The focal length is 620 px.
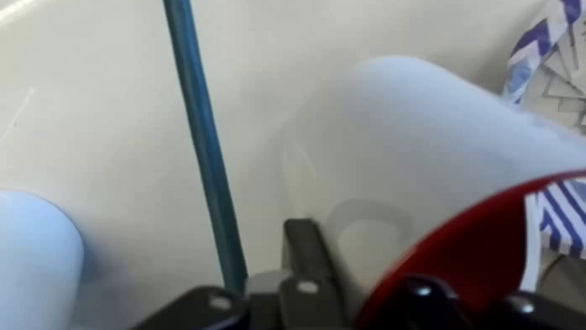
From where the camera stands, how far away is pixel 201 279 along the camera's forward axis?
33.5 cm

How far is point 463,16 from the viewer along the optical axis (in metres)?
0.274

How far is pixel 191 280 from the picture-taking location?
1.101ft

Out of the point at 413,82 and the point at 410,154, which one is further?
the point at 413,82

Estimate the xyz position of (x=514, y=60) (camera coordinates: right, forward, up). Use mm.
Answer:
(82, 248, 39)

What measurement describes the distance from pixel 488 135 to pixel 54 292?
0.657 feet

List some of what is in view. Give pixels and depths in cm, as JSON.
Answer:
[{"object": "cup", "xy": [410, 132], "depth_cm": 15.9}]

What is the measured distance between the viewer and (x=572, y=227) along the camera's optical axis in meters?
0.294

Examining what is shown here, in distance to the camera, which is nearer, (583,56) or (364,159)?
(364,159)

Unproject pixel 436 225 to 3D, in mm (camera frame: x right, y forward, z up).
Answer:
(29, 131, -13)

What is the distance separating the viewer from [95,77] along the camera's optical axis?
0.269 meters

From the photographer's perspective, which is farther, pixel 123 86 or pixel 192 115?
pixel 123 86

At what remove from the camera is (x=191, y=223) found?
31.5 cm

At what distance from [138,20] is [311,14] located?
0.073m

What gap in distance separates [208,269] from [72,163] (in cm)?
9.5

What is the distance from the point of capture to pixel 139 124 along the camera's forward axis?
283mm

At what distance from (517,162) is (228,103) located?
0.556 ft

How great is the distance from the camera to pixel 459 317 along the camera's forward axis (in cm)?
12.1
